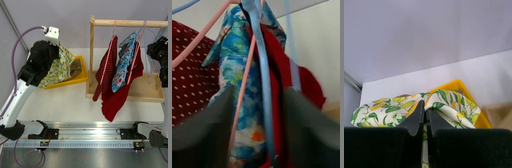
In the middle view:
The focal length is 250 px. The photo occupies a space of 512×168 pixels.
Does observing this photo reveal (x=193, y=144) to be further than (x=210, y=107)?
No

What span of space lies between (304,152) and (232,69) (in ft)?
0.624

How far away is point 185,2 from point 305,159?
2.076 feet

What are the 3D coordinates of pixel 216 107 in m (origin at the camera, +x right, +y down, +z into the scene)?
(-0.017, 0.010, 0.110)

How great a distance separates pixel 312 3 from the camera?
70.0 centimetres

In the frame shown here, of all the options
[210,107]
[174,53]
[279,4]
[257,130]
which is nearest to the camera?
[210,107]

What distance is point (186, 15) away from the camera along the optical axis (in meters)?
0.684

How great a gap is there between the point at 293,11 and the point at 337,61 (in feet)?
0.692

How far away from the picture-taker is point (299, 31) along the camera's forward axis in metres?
0.691

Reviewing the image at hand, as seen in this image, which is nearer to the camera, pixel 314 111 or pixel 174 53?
pixel 314 111

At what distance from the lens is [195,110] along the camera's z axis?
1.161 ft

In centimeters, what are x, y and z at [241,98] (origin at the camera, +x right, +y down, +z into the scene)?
(-1.5, 1.5, 26.5)

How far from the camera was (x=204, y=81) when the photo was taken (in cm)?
38.3

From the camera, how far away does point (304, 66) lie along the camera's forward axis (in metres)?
0.642

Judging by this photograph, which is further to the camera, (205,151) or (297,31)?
(297,31)

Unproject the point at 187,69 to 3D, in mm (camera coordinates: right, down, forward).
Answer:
(-98, -22, 364)

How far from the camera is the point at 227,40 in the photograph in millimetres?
291

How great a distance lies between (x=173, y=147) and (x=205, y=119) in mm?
31

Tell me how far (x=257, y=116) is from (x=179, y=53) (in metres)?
0.153

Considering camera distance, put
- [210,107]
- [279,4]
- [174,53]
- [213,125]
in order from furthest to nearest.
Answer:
1. [279,4]
2. [174,53]
3. [210,107]
4. [213,125]

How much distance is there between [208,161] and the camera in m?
0.083

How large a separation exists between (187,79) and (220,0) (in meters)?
0.361

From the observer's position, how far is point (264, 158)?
0.280 metres
